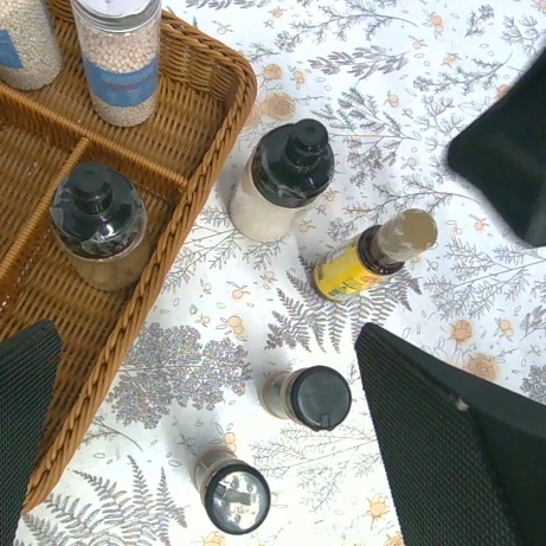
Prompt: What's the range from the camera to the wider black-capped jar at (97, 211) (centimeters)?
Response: ~31.2 centimetres

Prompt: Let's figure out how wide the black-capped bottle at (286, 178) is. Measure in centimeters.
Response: ~5.5 centimetres

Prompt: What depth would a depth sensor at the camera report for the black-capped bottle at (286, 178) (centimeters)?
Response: ~35.2 centimetres

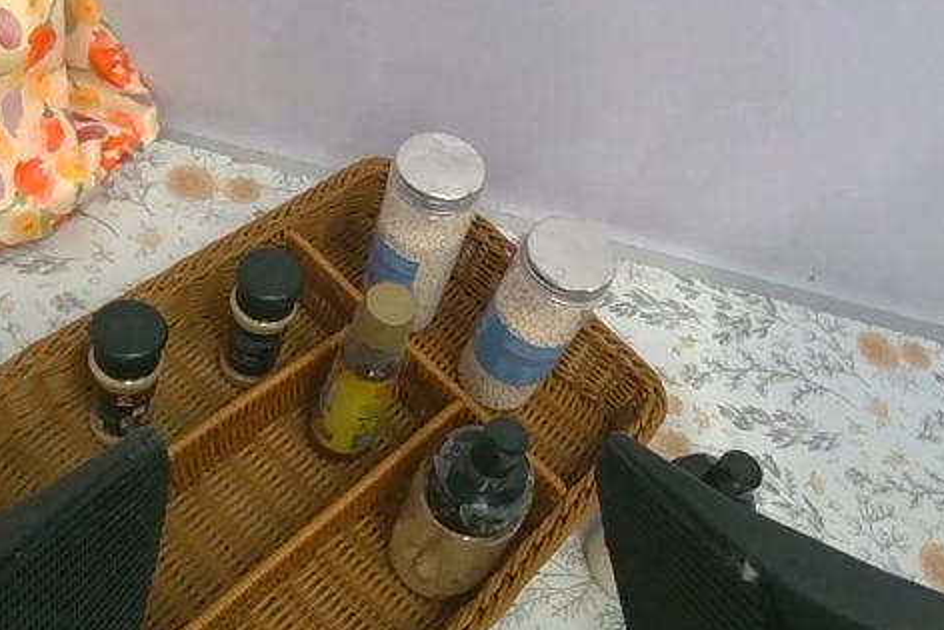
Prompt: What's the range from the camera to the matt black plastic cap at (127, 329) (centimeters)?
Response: ~46.4 centimetres

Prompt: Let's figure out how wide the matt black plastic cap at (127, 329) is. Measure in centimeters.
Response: ~3.9 centimetres

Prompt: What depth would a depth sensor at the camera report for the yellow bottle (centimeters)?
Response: ~50.3 centimetres

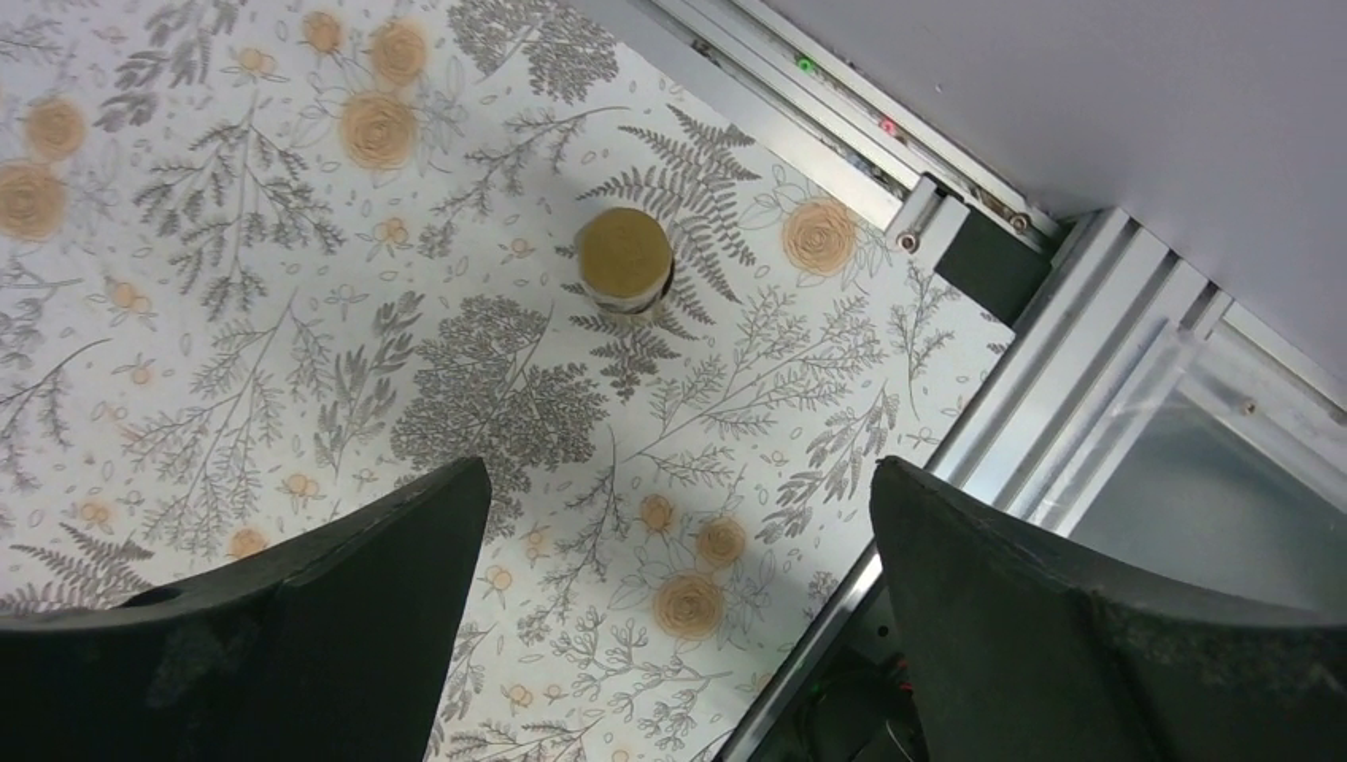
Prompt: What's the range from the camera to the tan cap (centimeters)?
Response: ~21.5 centimetres

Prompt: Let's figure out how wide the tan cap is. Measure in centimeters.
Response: ~2.9 centimetres

